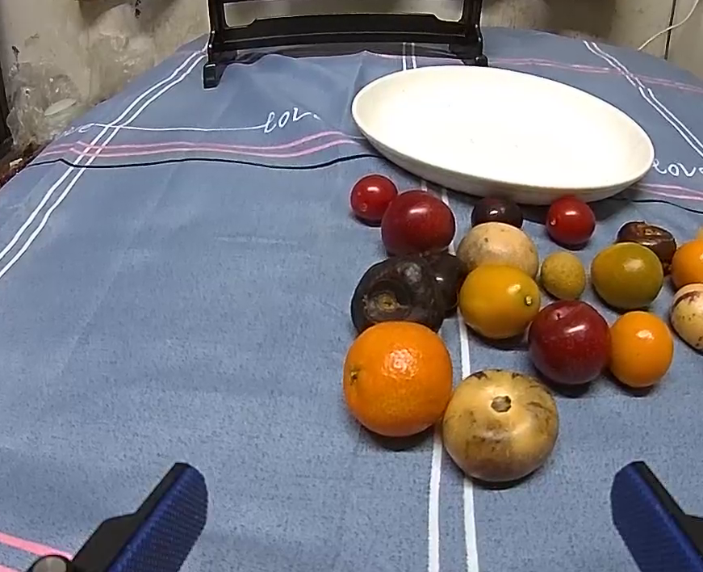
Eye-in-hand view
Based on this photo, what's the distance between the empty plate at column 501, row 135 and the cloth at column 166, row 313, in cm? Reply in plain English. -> The direct distance between the empty plate at column 501, row 135 and the cloth at column 166, row 313 works out to 31.4 centimeters.
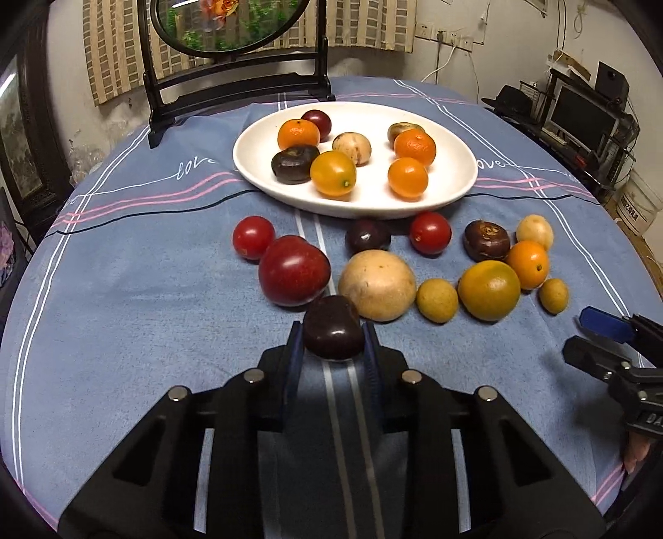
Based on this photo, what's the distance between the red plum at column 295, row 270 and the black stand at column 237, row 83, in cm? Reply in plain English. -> The direct distance between the red plum at column 295, row 270 and the black stand at column 237, row 83 works out to 46.0 centimeters.
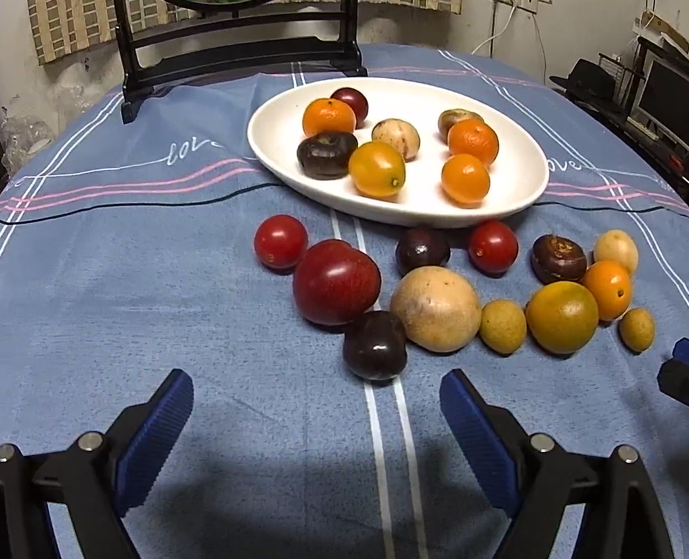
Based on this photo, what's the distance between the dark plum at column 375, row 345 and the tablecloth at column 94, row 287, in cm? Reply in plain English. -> The direct distance between the dark plum at column 375, row 345 and the tablecloth at column 94, row 287 works out to 17.5 centimeters.
